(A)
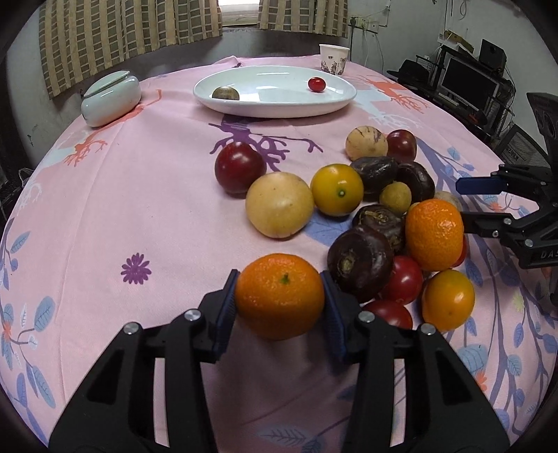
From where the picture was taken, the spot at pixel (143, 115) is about 0.27 meters away.
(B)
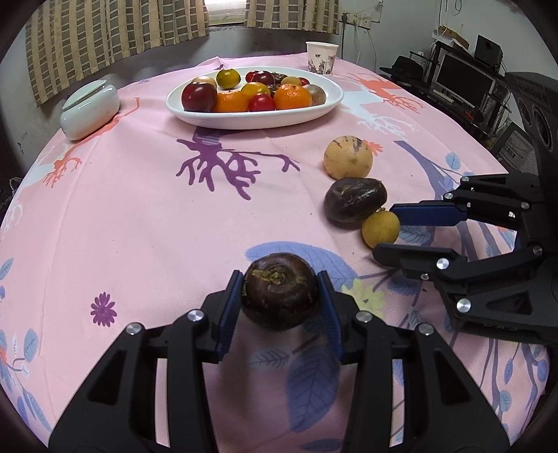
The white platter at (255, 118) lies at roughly 0.19 meters from the camera.
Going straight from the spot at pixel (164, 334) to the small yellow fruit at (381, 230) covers 0.13 meters.
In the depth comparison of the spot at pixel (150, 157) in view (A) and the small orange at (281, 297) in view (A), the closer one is the small orange at (281, 297) in view (A).
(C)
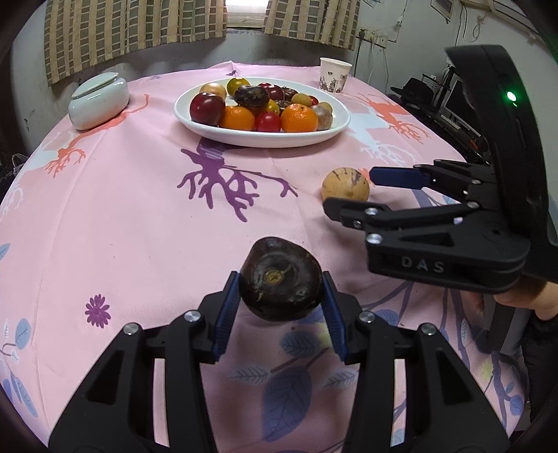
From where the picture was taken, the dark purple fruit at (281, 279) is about 0.10 meters away.
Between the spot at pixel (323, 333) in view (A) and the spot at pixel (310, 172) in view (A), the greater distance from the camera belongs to the spot at pixel (310, 172) in view (A).
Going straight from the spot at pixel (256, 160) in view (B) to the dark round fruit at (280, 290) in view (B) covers 0.12 meters.
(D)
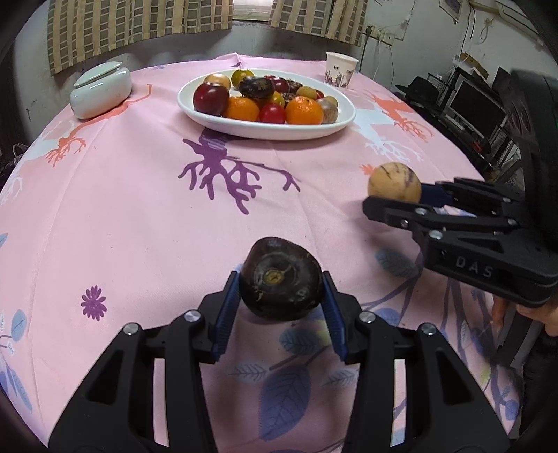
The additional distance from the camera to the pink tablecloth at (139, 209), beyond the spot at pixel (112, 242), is 0.02 meters.
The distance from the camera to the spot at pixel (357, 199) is 0.19 meters.
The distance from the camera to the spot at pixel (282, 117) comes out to 0.22 meters.
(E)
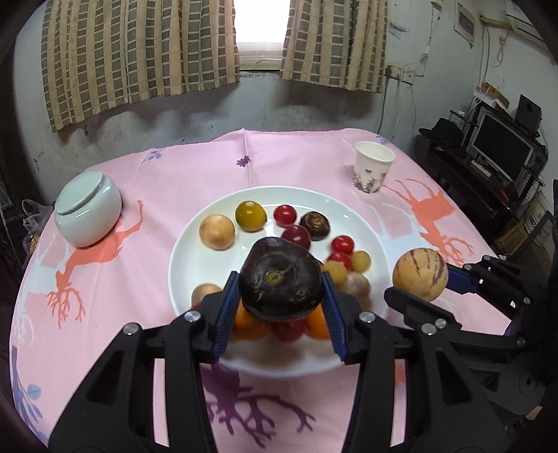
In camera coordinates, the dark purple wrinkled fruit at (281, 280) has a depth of 0.10 meters.
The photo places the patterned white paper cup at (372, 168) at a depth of 0.32 meters.
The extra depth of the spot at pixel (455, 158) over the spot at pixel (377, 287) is 0.58 meters.
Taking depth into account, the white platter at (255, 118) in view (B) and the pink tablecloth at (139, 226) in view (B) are 0.14 meters apart.
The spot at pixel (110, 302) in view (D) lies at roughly 0.11 meters from the camera.
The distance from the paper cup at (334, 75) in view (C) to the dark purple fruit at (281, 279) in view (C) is 0.45 meters.
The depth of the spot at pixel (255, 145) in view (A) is 0.19 meters.
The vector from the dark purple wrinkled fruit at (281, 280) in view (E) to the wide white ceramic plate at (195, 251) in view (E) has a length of 0.18 meters.
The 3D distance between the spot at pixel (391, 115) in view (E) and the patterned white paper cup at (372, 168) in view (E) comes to 0.92 meters.
